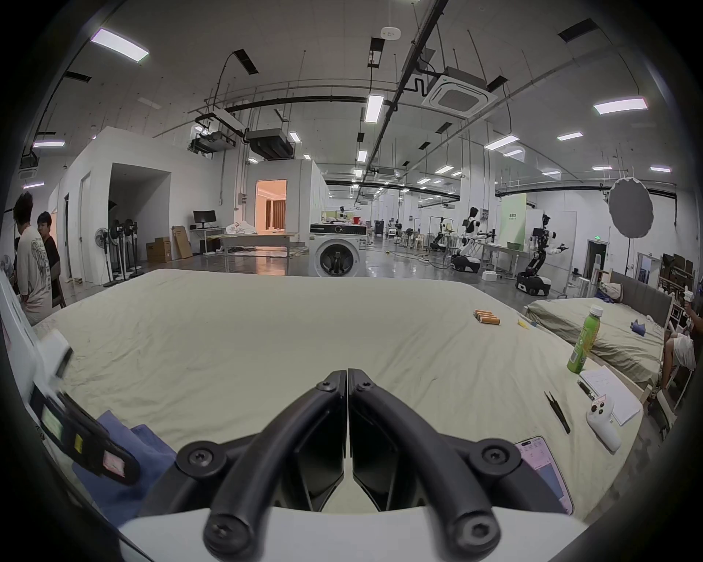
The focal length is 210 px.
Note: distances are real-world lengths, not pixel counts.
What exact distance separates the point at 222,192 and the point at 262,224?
6.139 feet

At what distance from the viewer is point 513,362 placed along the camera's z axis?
377 millimetres

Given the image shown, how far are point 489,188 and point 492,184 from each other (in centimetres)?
21.7

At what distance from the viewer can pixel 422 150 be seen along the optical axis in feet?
25.274

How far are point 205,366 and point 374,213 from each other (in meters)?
8.042

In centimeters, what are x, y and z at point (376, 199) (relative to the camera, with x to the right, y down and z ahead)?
(96.8, -320.4, 768.6)

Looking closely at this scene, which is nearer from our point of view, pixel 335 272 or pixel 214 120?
pixel 335 272

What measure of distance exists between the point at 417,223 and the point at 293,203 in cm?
471.6

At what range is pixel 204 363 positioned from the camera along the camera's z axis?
340mm

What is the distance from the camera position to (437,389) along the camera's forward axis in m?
0.326

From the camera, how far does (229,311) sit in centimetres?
58.7

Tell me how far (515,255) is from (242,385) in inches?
232.20

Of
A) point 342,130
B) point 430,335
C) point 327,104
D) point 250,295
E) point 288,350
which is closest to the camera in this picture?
point 288,350

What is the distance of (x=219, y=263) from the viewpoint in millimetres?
3974

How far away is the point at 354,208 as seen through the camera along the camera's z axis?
25.775 feet

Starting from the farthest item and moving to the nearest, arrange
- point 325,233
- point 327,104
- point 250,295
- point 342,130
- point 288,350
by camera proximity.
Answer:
1. point 342,130
2. point 327,104
3. point 325,233
4. point 250,295
5. point 288,350

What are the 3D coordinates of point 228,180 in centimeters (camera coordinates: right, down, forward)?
(-395.4, -323.0, 541.1)

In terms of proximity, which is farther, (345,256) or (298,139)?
(298,139)

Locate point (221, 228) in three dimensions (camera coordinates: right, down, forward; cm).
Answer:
(-398.7, -164.3, 545.6)

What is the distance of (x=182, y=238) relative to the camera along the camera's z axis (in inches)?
168.29

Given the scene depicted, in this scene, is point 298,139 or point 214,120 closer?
point 214,120

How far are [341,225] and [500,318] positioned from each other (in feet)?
5.560

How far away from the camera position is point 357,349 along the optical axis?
45.2 cm
